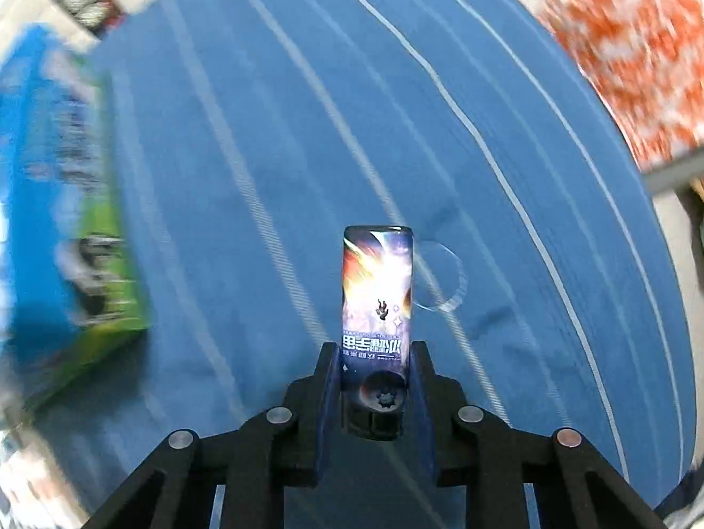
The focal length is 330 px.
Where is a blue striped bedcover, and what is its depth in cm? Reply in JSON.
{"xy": [269, 145], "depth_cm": 20.3}
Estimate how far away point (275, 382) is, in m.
0.20
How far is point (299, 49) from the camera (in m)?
0.21
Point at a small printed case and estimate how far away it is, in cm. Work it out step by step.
Position in the image: (377, 289)
Edges: (341, 332), (409, 334)
Size in the image = sqrt((409 - 341)^2 + (334 - 332)^2) = 68 px
True size ≈ 2.3 cm
Depth = focal length * true size / size in the image = 330 * 2.3 / 68 = 11.2 cm
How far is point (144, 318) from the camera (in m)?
0.20
